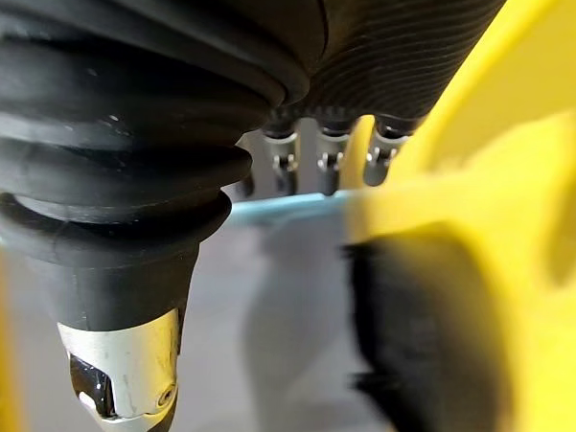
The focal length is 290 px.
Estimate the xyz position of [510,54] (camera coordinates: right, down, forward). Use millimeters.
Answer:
(87, -63, 117)

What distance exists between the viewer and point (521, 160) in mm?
115

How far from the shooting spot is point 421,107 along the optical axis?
0.322ft

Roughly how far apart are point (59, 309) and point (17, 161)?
0.133 ft

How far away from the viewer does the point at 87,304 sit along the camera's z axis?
0.216ft

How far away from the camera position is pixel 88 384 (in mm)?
78

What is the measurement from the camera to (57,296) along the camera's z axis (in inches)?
2.59

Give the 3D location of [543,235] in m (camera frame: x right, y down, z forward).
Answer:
(0.095, 0.007, 0.108)

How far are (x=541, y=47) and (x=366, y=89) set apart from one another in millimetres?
75

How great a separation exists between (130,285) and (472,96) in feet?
0.498

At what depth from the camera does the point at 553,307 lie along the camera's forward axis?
10.5 centimetres

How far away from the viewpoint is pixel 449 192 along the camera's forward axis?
0.149m

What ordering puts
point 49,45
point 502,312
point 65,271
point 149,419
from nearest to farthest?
point 49,45 < point 65,271 < point 149,419 < point 502,312

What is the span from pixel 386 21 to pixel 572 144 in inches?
3.37

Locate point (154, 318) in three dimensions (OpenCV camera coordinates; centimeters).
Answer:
(-3.5, 2.7, 7.4)

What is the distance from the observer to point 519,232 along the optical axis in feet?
0.380

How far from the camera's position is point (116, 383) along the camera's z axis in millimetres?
78

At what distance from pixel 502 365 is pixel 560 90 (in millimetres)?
113

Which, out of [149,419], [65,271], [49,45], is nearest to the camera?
[49,45]

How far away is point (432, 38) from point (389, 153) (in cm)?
7.2

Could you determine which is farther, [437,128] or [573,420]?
[437,128]

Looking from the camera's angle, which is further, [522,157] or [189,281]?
[522,157]
